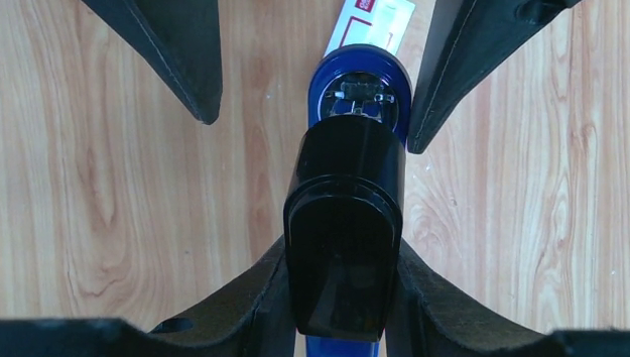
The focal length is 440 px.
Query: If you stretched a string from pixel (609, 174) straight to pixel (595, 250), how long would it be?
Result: about 0.050 metres
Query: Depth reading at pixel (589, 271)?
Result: about 0.268 metres
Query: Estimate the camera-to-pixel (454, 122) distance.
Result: about 0.265 metres
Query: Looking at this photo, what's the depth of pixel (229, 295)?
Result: about 0.091 metres
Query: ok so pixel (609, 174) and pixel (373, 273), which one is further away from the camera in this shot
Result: pixel (609, 174)
